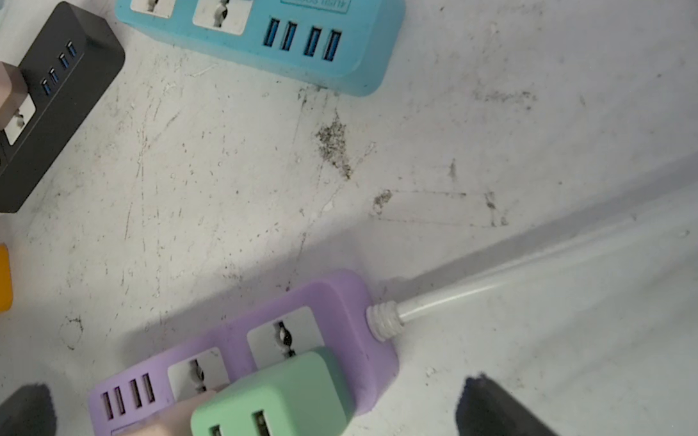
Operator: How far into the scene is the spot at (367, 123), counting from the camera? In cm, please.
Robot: 20.8 cm
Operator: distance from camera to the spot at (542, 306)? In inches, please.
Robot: 7.4 in
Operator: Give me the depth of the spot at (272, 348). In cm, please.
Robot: 18.5 cm
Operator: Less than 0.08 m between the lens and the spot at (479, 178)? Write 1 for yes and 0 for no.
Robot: 0
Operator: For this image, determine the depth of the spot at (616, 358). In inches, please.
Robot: 7.2 in
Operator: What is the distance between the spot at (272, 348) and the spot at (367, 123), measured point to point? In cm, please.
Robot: 10.4 cm
